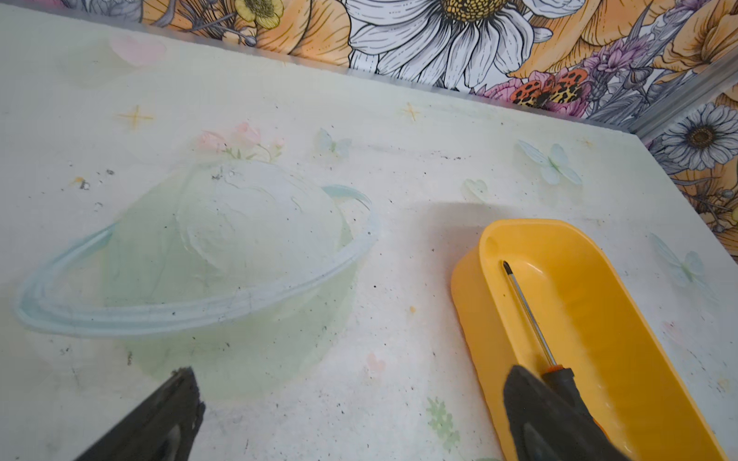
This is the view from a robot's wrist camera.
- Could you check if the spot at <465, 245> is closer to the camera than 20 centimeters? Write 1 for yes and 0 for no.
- 0
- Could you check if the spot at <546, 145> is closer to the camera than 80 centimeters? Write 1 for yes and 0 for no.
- 1
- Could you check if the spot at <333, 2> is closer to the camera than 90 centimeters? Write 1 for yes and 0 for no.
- 1
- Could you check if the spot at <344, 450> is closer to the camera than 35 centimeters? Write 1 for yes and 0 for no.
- 1
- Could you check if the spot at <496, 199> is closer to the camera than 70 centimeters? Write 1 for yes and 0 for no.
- 1
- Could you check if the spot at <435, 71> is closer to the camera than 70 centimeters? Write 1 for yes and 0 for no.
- 1
